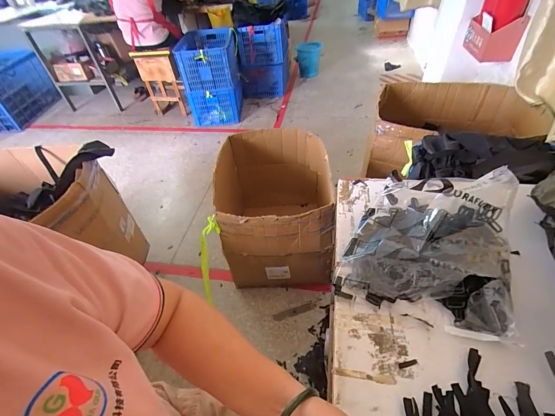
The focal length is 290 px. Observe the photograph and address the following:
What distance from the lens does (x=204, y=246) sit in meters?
1.056

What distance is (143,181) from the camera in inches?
75.34

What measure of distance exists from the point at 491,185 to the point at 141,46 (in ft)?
7.416

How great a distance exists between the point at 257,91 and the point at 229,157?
4.653 feet

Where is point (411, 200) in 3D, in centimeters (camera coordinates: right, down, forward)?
(28.9, -1.7, 61.6)

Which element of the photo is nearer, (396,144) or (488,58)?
(396,144)

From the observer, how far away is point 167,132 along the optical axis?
234.7 centimetres

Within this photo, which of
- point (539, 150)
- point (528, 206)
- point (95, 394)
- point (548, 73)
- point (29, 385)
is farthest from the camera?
point (548, 73)

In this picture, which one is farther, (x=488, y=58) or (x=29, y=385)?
(x=488, y=58)

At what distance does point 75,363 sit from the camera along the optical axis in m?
0.205

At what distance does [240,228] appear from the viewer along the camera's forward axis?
3.336 ft

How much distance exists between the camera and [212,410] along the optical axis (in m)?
0.438

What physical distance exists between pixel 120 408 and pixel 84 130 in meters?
2.788

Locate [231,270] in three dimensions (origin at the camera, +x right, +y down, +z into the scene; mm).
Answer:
(-200, 274, 1263)

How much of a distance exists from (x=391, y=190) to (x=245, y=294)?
94.1 centimetres

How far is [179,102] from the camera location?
8.011 feet

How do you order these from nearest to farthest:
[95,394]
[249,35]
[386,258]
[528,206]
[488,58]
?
1. [95,394]
2. [386,258]
3. [528,206]
4. [488,58]
5. [249,35]

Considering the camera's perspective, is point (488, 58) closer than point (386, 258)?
No

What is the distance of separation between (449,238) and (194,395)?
51.8 cm

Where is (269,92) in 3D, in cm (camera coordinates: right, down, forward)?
(-6.8, -105.1, 259.7)

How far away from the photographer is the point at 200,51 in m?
1.934

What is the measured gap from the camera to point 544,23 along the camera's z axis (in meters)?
1.107

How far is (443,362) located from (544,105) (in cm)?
130.1
